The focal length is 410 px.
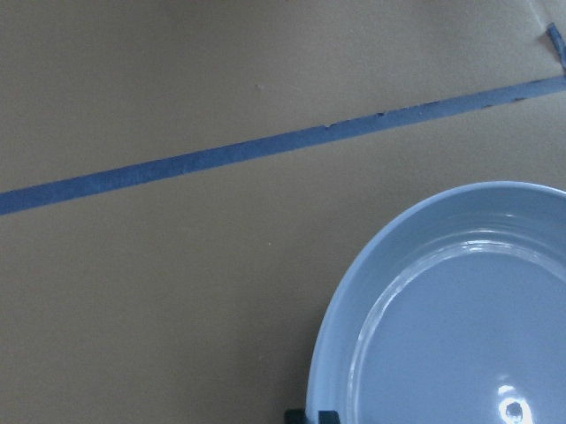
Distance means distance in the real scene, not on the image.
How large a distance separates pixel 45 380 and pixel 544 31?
1.085 feet

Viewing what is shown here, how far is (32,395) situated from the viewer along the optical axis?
0.521 ft

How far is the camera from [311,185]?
7.98 inches

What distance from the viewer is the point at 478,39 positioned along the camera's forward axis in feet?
0.811

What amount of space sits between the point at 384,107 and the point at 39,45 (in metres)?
0.176

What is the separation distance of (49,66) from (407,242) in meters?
0.187

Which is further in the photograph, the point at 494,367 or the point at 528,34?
the point at 528,34

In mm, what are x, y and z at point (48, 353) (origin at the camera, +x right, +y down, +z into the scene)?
(-94, 56, 164)

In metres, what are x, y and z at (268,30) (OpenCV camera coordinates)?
(-0.008, -0.100, 0.223)

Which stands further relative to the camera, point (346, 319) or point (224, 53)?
point (224, 53)

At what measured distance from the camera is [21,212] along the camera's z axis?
0.176 m

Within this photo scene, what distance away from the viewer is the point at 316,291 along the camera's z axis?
0.189 metres

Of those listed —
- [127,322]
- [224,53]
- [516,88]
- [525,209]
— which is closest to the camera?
[127,322]

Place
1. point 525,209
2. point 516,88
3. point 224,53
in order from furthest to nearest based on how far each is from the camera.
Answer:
point 516,88 > point 224,53 > point 525,209

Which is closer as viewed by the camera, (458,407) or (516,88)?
(458,407)

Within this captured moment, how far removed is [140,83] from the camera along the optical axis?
0.663ft

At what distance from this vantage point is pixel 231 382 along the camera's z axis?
0.172 metres

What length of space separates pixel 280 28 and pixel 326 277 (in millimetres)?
137

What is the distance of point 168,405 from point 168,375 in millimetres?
11

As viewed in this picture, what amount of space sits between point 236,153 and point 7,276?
111 mm

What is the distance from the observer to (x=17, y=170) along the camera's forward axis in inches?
7.11

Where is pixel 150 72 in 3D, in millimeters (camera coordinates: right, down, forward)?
(-66, -71, 205)

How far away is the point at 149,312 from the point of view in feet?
0.571
